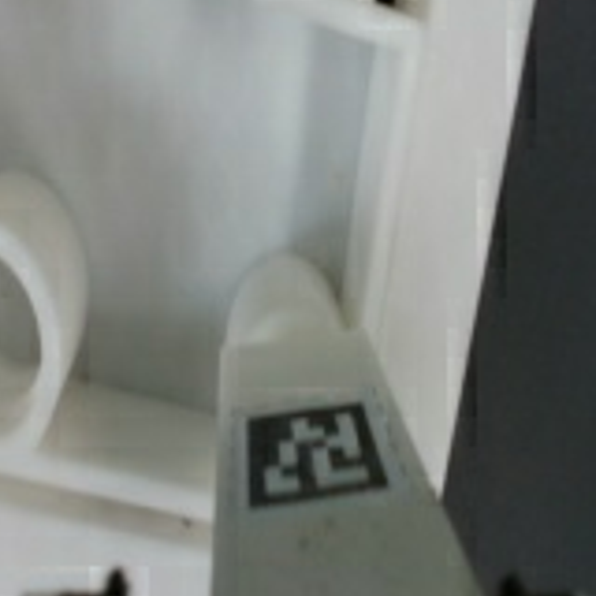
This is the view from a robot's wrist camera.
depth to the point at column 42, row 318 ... 13 centimeters
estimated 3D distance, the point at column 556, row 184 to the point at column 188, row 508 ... 11 centimeters
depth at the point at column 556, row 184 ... 16 centimeters
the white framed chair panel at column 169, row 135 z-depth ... 15 centimeters
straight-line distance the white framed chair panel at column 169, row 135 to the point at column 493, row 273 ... 9 centimeters
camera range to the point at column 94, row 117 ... 15 centimeters
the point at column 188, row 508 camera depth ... 14 centimeters
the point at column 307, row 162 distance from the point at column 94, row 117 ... 5 centimeters
